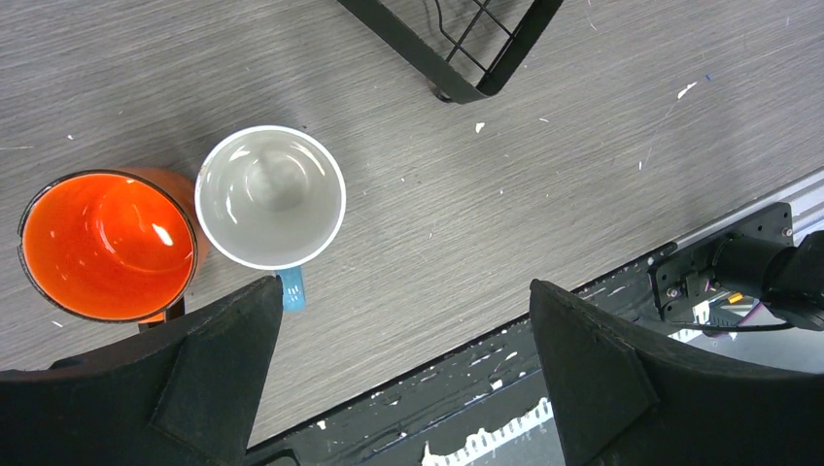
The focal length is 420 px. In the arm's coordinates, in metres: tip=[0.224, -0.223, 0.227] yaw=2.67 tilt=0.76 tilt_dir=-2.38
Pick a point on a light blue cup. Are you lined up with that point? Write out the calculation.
Light blue cup: at (270, 189)
Going straight down, the gripper lands at: (332, 215)
Offset right in the image ≈ -0.048 m
Offset up in the image ≈ 0.023 m
Image right, in the arm's axes = (cos(yaw), sin(yaw)) = (cos(2.67), sin(2.67)) = (-0.891, 0.454)
Image up, in the arm's axes = (-sin(yaw), cos(yaw)) = (-0.454, -0.891)
Move = offset right × image right + offset up × image up = -0.048 × (-0.891, 0.454) + 0.023 × (-0.454, -0.891) = (0.032, -0.042) m
New position = tip + move = (0.224, -0.223) + (0.032, -0.042) = (0.256, -0.265) m
Distance to move = √(0.032² + (-0.042)²) = 0.053 m
Lined up (within 0.02 m)? 0.053 ≥ 0.02, so no
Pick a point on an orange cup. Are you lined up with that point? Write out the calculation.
Orange cup: at (113, 249)
Going straight down, the gripper lands at: (332, 215)
Offset right in the image ≈ -0.160 m
Offset up in the image ≈ -0.019 m
Image right, in the arm's axes = (cos(yaw), sin(yaw)) = (cos(2.67), sin(2.67)) = (-0.891, 0.454)
Image up, in the arm's axes = (-sin(yaw), cos(yaw)) = (-0.454, -0.891)
Move = offset right × image right + offset up × image up = -0.160 × (-0.891, 0.454) + (-0.019) × (-0.454, -0.891) = (0.151, -0.056) m
New position = tip + move = (0.224, -0.223) + (0.151, -0.056) = (0.375, -0.279) m
Distance to move = √(0.151² + (-0.056)²) = 0.161 m
Lined up (within 0.02 m)? 0.161 ≥ 0.02, so no
